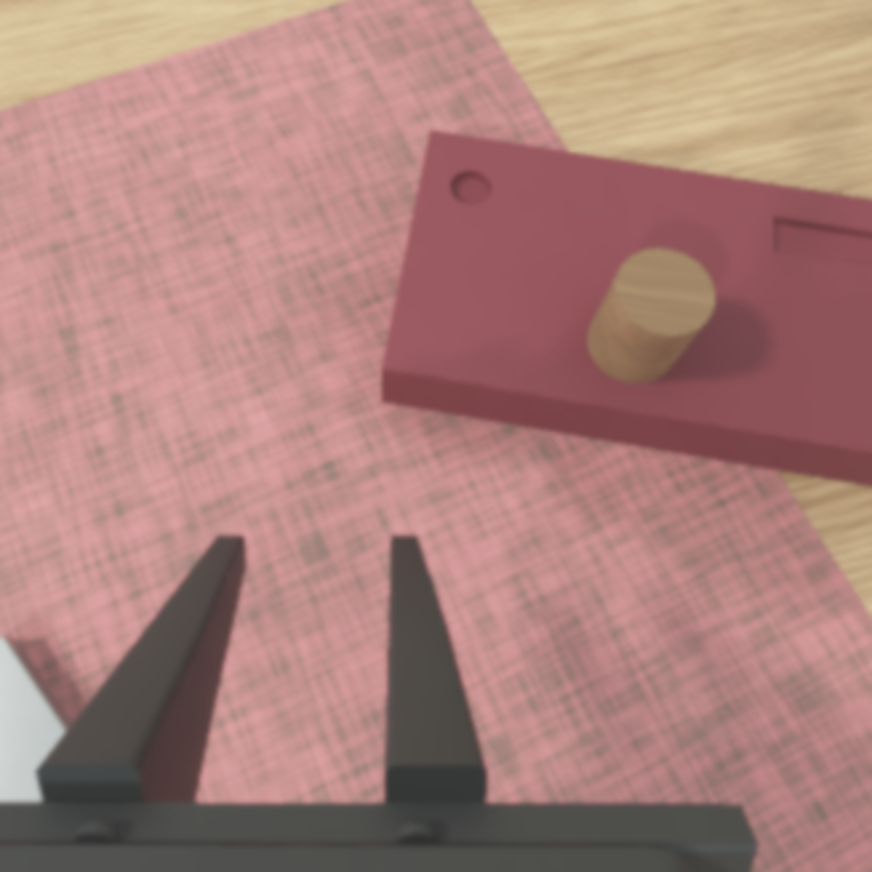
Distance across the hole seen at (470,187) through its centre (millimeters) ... 13
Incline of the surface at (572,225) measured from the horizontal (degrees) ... 0
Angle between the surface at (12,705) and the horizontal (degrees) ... 0
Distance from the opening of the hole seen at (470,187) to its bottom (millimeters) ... 4
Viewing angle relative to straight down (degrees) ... 20
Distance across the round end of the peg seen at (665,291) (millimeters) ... 25
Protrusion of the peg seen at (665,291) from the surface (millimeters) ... 29
